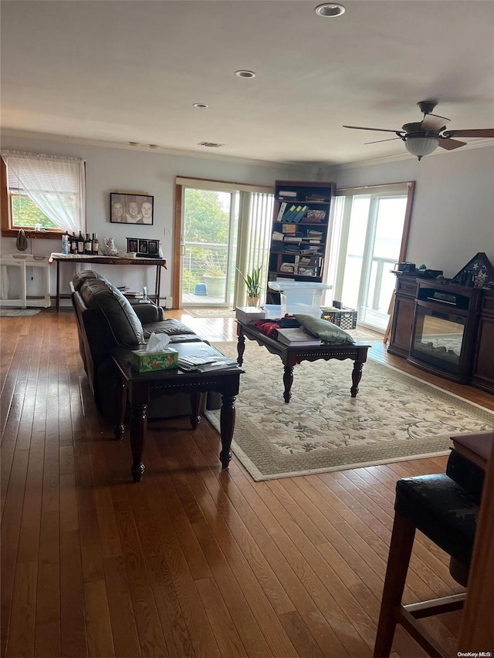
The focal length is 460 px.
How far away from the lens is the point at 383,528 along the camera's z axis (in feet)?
7.09

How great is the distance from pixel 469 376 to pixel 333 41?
128 inches

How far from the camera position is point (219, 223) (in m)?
7.47

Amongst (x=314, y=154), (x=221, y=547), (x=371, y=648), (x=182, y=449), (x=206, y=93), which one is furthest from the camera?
(x=314, y=154)

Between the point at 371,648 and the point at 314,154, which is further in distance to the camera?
the point at 314,154

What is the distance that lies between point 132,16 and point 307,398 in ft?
9.06

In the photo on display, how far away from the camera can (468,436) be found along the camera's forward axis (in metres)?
1.28

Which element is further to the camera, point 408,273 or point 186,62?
point 408,273

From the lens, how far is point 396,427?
3.27m

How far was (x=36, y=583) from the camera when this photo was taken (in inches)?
66.6

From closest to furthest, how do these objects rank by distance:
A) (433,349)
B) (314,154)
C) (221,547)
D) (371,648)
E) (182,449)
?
(371,648), (221,547), (182,449), (433,349), (314,154)

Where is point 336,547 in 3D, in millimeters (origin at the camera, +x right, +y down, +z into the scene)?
(392, 953, 2010)

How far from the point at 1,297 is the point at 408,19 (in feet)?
19.6

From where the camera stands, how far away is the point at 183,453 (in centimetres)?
273

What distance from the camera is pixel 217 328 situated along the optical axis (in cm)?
614

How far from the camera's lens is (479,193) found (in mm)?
4797

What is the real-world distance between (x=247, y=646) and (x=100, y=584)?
23.2 inches

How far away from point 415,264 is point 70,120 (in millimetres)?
4381

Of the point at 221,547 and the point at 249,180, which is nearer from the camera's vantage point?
the point at 221,547

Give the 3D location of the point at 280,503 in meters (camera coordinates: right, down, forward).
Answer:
(0.17, 0.87, 2.30)

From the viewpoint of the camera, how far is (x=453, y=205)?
5.12m

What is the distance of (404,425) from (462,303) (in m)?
1.73

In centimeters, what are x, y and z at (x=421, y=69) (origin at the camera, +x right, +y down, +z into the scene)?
(109, -162, 287)
